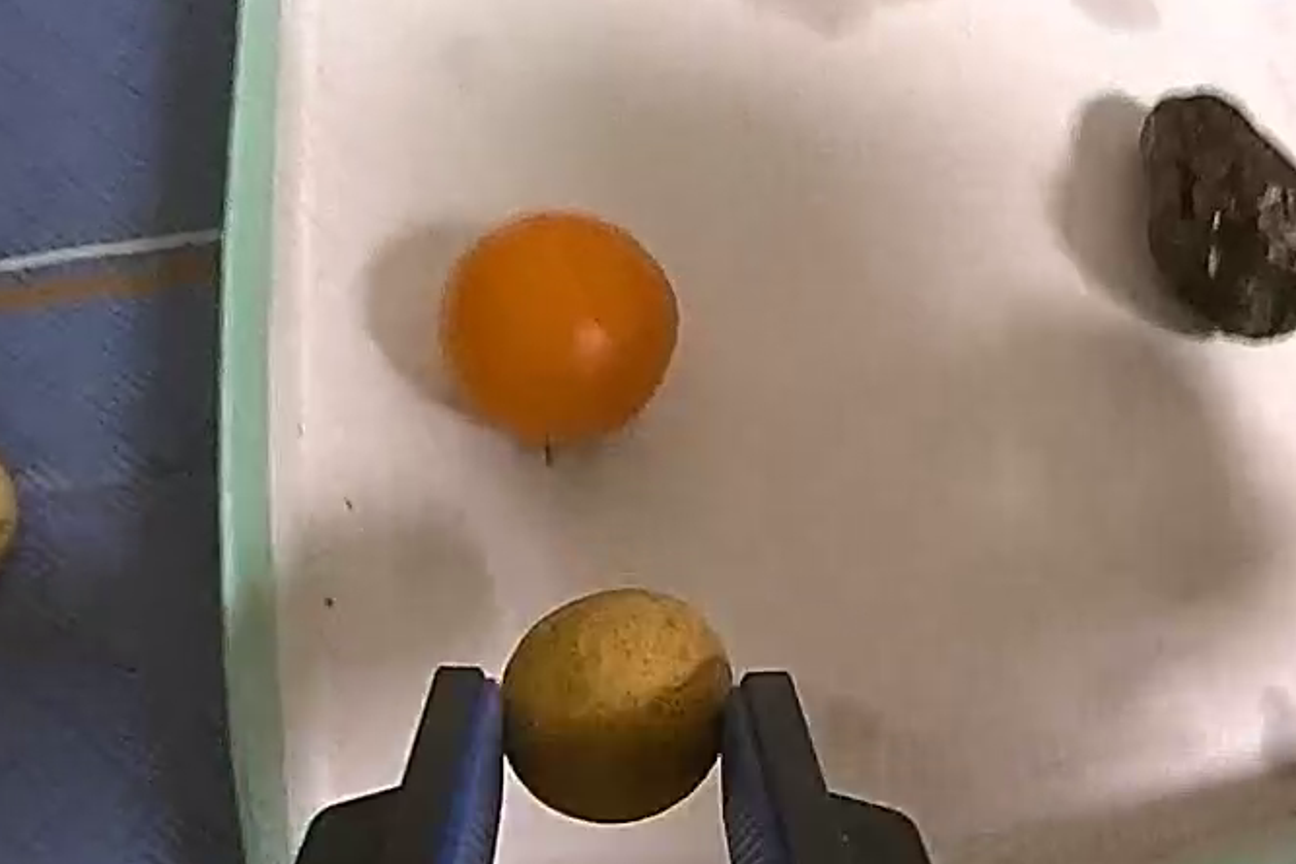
If a vertical crop line were drawn between the wrinkled dark brown fruit at pixel (1240,226) and the orange at pixel (560,305), which side, left or right, should you keep to retain the orange at pixel (560,305)? Format: JSON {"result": "left"}
In a mirror-image copy of this photo, is the orange at pixel (560,305) to the left or right of the wrinkled dark brown fruit at pixel (1240,226)? Format: JSON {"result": "right"}
